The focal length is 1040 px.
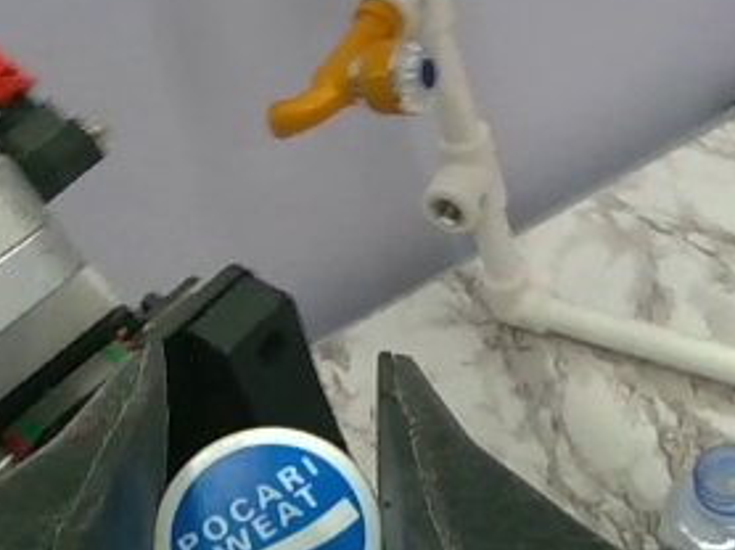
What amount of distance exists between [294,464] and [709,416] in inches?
24.06

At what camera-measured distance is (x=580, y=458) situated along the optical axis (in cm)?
69.1

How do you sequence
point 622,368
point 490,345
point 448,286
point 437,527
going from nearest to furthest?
point 437,527 → point 622,368 → point 490,345 → point 448,286

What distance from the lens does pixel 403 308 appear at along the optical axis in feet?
2.734

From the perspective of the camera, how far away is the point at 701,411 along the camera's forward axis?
691mm

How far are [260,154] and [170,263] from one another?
0.344 ft

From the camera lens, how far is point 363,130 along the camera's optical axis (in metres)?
0.780

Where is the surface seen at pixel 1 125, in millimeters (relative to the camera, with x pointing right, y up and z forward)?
(-61, 25, 169)

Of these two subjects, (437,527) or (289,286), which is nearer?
(437,527)

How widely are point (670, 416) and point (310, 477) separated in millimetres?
610

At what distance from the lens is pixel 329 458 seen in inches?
4.92

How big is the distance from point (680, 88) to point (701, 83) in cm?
2.5

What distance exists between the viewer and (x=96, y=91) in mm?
667

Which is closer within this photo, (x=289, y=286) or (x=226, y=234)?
(x=226, y=234)

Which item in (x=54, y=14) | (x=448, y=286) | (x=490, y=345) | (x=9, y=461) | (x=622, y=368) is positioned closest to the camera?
(x=9, y=461)

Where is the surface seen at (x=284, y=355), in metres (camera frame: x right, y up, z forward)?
(-0.018, -0.017, 0.220)

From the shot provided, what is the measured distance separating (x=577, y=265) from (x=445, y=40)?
271 mm

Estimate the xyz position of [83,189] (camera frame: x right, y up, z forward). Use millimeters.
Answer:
(-194, 59, 700)

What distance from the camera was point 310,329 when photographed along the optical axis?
861 mm

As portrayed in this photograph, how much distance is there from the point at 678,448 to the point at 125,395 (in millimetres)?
604

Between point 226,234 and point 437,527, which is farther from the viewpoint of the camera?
point 226,234

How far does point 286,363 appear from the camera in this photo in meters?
0.220

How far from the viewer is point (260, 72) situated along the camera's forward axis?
714 millimetres
